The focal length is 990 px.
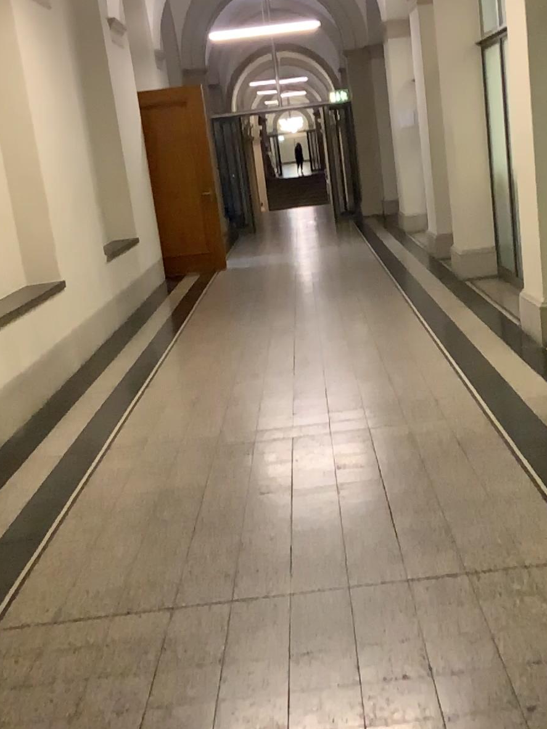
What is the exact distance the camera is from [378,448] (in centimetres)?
475

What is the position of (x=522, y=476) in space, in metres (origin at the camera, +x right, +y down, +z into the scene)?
(1.05, 0.47, 4.13)

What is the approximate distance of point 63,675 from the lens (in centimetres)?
299

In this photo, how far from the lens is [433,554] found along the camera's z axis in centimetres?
350

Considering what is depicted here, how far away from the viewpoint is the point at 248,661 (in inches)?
116

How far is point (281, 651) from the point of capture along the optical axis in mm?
2965

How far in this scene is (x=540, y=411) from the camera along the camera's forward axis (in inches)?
193

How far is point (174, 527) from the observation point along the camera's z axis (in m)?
4.10

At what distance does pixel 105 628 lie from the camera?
3.26 meters

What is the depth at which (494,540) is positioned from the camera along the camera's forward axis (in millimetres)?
3539
